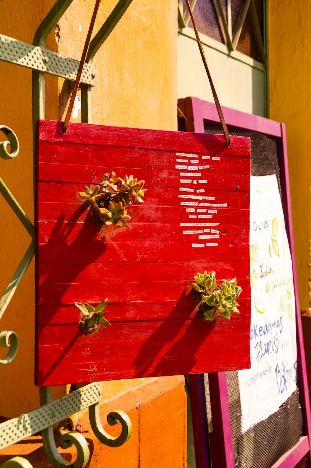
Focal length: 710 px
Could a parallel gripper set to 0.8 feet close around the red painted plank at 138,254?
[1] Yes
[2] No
[2] No
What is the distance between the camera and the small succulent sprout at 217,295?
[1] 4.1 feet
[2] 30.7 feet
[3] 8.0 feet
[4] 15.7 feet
[1] 4.1 feet
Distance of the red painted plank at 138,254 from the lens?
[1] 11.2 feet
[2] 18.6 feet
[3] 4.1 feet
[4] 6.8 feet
[3] 4.1 feet
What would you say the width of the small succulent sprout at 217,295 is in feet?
0.3 feet
